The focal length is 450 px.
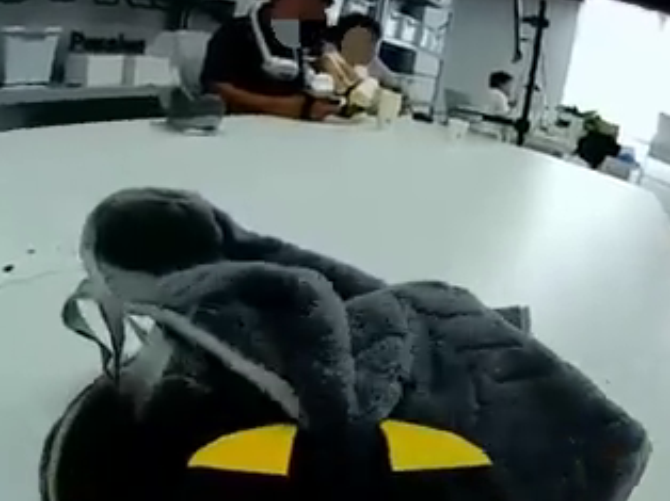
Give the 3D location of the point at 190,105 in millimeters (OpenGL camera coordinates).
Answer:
(-314, 307, -903)

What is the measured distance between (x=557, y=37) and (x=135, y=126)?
5.655 m

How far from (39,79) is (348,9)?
2.329 meters

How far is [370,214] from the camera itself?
23.47 inches

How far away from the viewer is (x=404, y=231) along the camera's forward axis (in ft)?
1.829

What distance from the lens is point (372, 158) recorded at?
36.94 inches

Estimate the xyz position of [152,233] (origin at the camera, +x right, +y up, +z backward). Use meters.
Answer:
(-0.111, 0.009, -0.258)

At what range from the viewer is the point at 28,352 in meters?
0.234

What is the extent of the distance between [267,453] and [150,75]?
2.377m

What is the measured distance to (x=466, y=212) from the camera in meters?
0.688

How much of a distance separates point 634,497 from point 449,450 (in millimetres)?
227

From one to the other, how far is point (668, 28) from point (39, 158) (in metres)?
6.343

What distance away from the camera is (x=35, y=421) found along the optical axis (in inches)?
7.47

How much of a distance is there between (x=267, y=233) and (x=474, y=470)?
0.413m

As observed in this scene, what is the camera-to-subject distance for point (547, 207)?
0.829 meters

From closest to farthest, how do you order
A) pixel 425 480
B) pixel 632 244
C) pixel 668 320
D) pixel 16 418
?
pixel 425 480, pixel 16 418, pixel 668 320, pixel 632 244

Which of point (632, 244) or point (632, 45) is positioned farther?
point (632, 45)

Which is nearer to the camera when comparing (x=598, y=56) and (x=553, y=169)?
(x=553, y=169)

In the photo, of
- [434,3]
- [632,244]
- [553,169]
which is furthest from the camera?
[434,3]

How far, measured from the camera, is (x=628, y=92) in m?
4.538

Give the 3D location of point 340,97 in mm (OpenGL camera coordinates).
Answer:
(14, 482, -1363)

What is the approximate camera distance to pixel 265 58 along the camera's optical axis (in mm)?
1384

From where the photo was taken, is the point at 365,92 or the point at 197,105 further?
the point at 365,92
